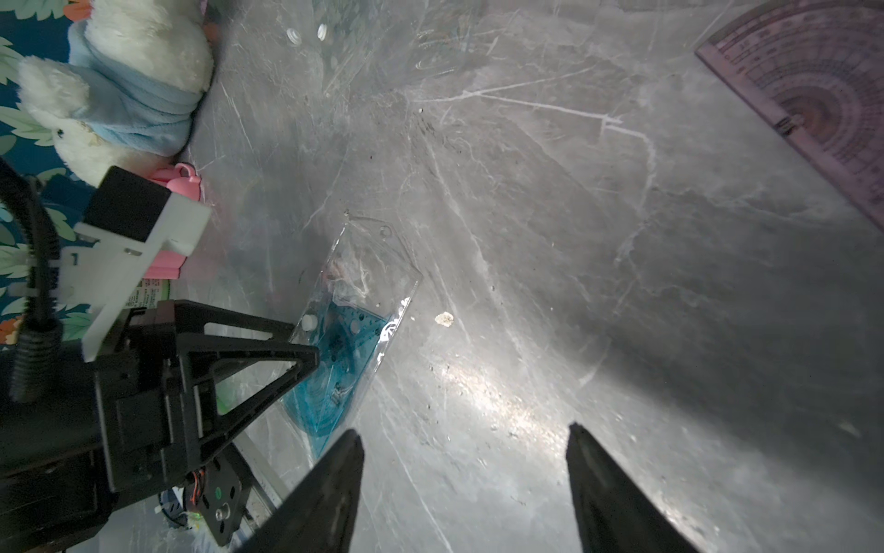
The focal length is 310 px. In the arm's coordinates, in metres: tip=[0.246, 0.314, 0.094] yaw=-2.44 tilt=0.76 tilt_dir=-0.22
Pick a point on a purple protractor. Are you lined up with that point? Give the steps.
Purple protractor: at (813, 81)
Where the gripper would land if lowered vertically: (535, 386)
Error right in the picture: about 0.116 m
Error up in the picture: about 0.125 m
Picture right, in the arm's axes = (cos(yaw), sin(yaw)) = (cos(-2.44), sin(-2.44)) = (-0.764, -0.645)
Picture up, in the arm's axes = (-sin(yaw), cos(yaw)) = (0.645, -0.764)
Move = error right * picture right + error up * picture up = 0.116 * (-0.764, -0.645) + 0.125 * (0.645, -0.764) = (-0.008, -0.170) m
Target = tip + move = (0.246, 0.314) + (-0.008, -0.170) = (0.238, 0.144) m
Length of the move = sqrt((-0.008)^2 + (-0.170)^2) = 0.170 m
Lined up (within 0.02 m)? 0.170 >= 0.02, so no
